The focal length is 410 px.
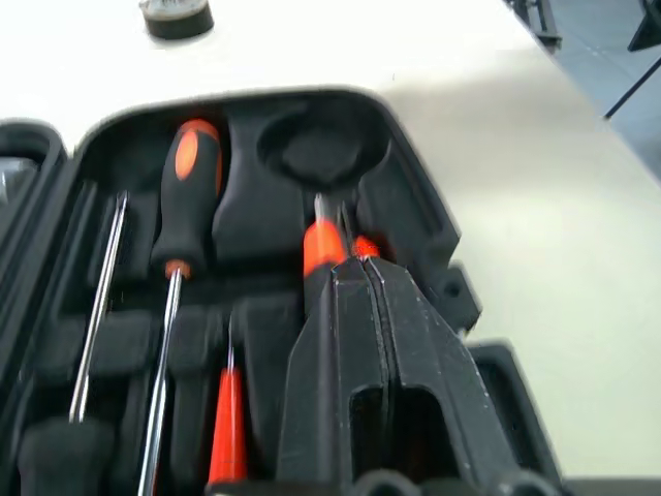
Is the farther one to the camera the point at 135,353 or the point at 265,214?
the point at 265,214

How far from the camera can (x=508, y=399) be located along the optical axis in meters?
0.102

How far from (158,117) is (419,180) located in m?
0.122

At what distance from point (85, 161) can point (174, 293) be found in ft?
0.262

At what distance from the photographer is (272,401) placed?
0.111 m

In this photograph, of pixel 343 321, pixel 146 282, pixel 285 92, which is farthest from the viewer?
pixel 285 92

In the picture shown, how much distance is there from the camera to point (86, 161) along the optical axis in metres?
0.170

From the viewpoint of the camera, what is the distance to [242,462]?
0.102 metres

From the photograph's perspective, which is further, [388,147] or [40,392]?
[388,147]

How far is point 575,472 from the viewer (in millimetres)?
114

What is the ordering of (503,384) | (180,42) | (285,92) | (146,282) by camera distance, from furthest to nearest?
1. (180,42)
2. (285,92)
3. (146,282)
4. (503,384)

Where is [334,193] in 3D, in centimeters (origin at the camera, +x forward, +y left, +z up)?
(16.4, -0.2, 2.2)

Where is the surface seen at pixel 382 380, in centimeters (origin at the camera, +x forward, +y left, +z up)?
(5.7, -0.7, -1.8)

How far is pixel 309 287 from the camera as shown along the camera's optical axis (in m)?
0.119

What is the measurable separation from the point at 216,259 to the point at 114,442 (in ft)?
0.209

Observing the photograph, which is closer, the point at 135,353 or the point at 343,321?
the point at 343,321

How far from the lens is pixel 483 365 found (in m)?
0.102

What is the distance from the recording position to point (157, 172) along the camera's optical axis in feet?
0.595

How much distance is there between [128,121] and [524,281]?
18.1cm

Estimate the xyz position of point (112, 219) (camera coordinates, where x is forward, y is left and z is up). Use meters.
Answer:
(0.159, 0.085, 0.012)

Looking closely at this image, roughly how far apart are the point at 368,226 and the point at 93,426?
0.103m

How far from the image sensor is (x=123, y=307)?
14.0 centimetres

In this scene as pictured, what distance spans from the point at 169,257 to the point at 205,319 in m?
0.030
